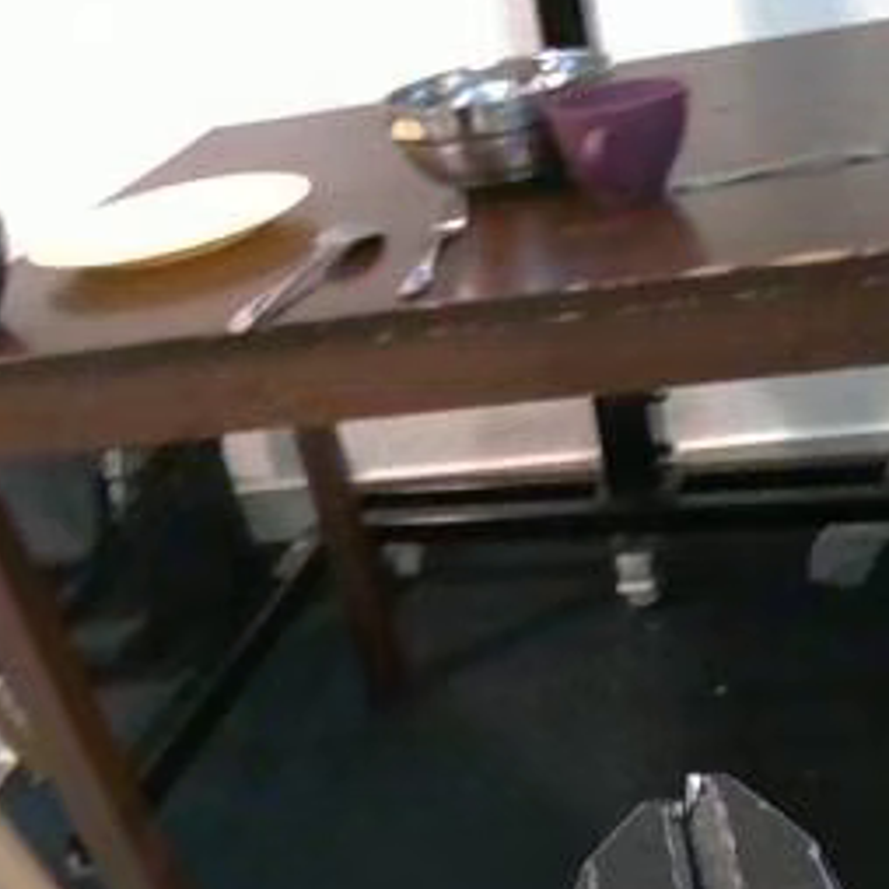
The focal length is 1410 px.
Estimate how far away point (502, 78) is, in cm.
96.2
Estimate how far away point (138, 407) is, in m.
0.85
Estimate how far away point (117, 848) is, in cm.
102.3
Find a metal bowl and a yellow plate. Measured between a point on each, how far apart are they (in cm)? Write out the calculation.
Metal bowl: pixel (463, 124), depth ≈ 92.6 cm
Yellow plate: pixel (166, 222), depth ≈ 99.7 cm
Gap in the image plane ≈ 22.1 cm
Depth gap = 99.7 − 92.6 = 7.1 cm
Distance = √(gap in the image plane² + depth gap²) = √(22.1² + 7.1²) = 23.2 cm
